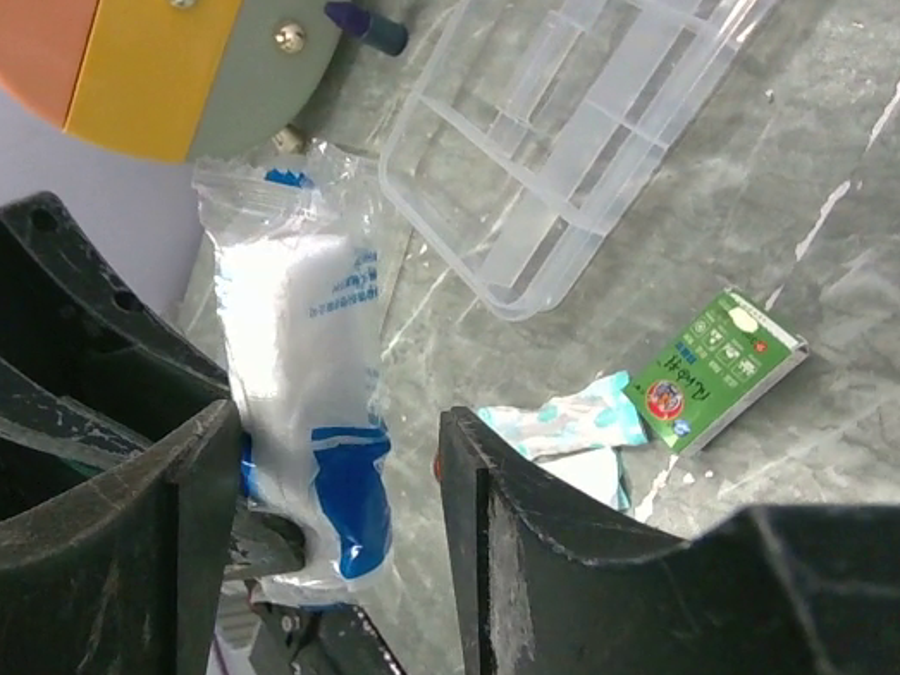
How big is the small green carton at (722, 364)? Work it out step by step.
Real span: about 5.8 cm
Edges: (654, 431), (770, 318)
Span in pixels = sqrt((770 - 654)^2 + (431 - 318)^2) = 162 px
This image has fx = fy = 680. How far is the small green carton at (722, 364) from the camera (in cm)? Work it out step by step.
Depth = focal length * real span / span in pixels = 680 * 5.8 / 162 = 24.3 cm
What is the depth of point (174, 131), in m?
0.46
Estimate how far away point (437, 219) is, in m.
0.40
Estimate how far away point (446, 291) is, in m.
0.39
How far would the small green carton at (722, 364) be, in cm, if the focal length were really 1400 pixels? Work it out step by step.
Depth = focal length * real span / span in pixels = 1400 * 5.8 / 162 = 50.1 cm
